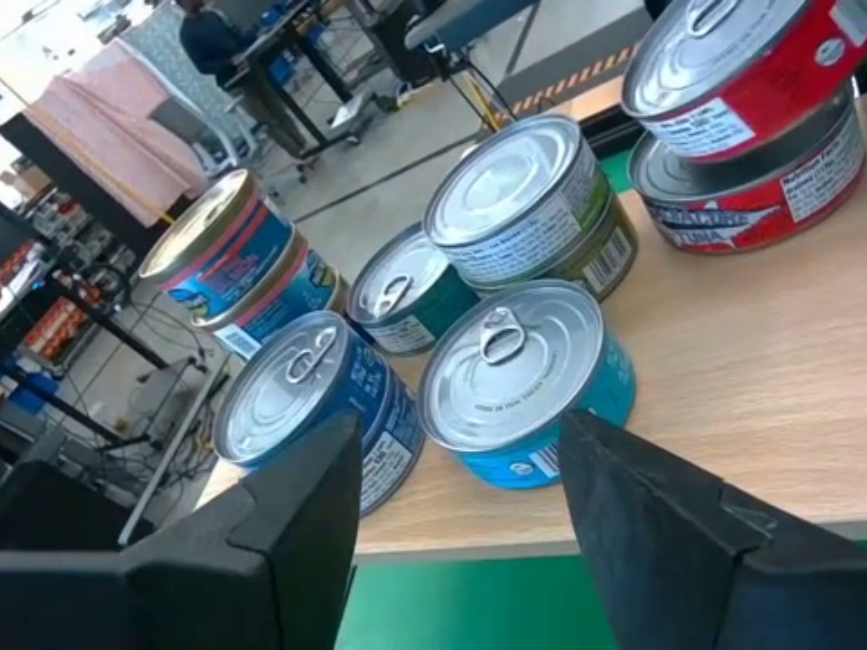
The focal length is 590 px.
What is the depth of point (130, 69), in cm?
414.8
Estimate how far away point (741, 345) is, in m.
0.213
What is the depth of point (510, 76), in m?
3.275
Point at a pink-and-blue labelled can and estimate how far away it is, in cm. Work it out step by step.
Pixel: (217, 251)
Opposite edges: (172, 297), (267, 203)
Size in the image = √((267 - 172)² + (297 - 203)²) = 134 px
Actual size ≈ 7.4 cm
Distance = focal length · actual size / size in the image = 590 · 7.4 / 134 = 32.6 cm
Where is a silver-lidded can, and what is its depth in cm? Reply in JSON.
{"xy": [410, 295], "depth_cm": 31.6}
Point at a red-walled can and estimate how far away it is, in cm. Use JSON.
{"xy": [739, 64], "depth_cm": 18.7}
